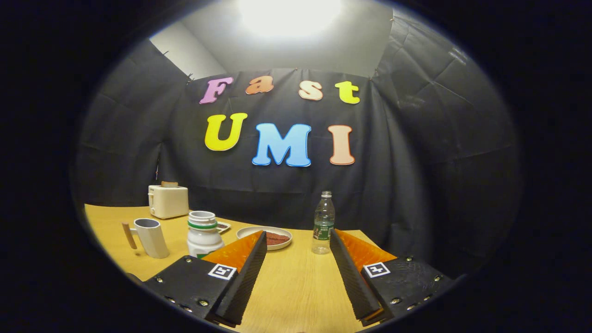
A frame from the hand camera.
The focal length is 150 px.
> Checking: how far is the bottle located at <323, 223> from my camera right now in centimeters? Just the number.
41.8
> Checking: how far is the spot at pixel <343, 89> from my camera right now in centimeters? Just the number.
96.8
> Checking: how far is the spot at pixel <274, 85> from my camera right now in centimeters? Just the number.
98.8
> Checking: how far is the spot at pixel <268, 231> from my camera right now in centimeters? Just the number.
56.4
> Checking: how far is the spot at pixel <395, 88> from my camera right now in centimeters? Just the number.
74.3
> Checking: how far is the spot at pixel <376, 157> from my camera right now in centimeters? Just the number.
87.6
